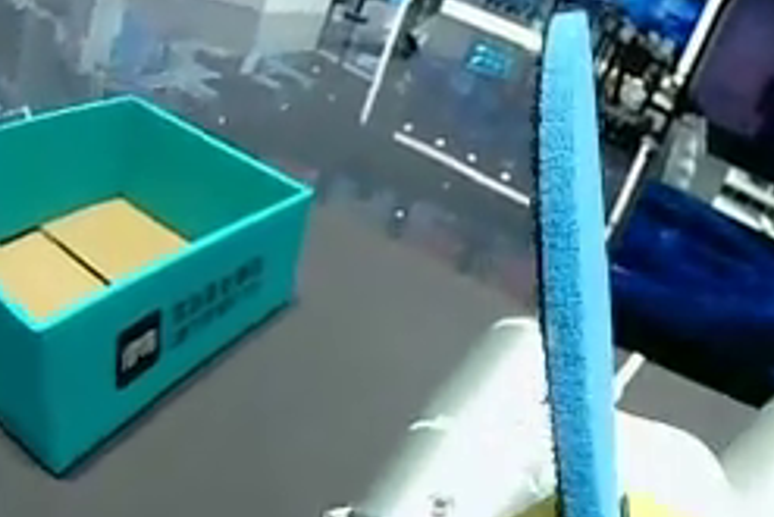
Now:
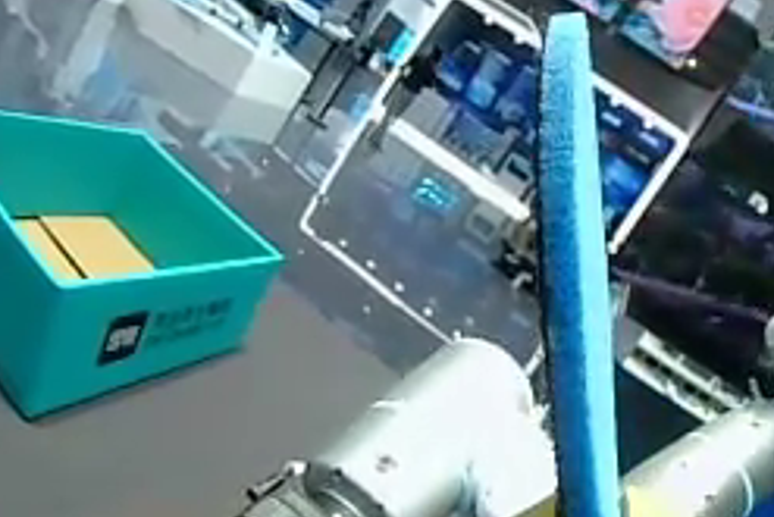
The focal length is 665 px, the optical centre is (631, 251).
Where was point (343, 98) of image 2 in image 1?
out of view
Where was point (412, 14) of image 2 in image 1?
out of view
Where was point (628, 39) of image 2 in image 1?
out of view
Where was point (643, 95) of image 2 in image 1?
out of view
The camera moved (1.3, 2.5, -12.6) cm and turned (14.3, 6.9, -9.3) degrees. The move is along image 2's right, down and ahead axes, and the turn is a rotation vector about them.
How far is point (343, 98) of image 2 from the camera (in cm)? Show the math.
In image 1: out of view, so can't triangulate
Depth ≈ 606.8 cm
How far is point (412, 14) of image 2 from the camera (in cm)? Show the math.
In image 1: out of view, so can't triangulate
Depth ≈ 628.8 cm
